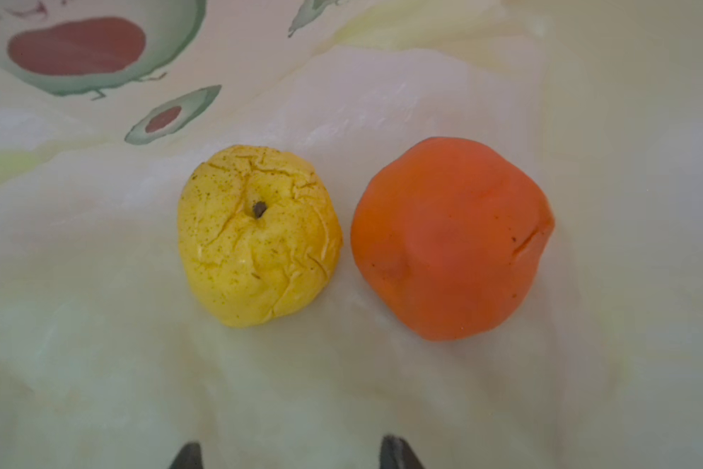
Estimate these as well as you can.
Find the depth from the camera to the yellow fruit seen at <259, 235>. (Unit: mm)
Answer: 185 millimetres, roughly.
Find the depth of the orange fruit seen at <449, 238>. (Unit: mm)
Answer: 171 millimetres, roughly.
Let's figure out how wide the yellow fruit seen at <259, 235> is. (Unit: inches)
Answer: 2.6 inches
